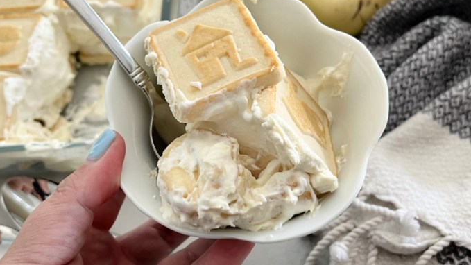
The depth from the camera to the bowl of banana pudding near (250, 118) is thirty-one centimetres.
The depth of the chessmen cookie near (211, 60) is thirty-two centimetres.
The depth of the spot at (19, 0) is fifty-two centimetres.
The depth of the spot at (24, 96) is forty-seven centimetres.
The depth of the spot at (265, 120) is thirty-one centimetres.
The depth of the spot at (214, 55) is thirty-two centimetres.
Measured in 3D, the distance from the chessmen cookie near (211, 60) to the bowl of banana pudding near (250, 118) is three centimetres.
